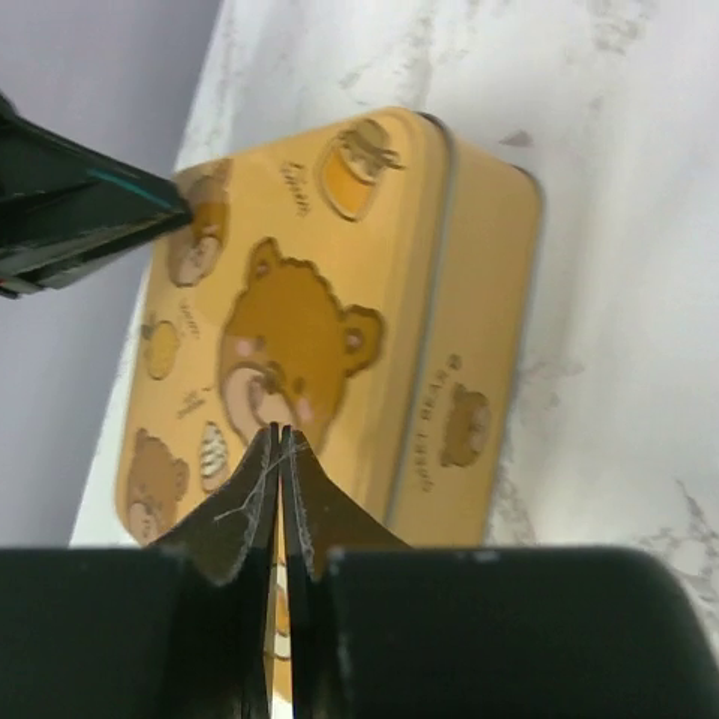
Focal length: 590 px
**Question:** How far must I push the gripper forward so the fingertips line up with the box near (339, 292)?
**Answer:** Estimated 2.0 in.

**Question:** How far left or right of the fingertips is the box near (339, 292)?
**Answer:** From here, 0.7 in to the right.

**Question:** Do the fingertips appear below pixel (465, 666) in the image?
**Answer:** No.

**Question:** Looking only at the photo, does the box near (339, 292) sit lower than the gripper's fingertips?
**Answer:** No.

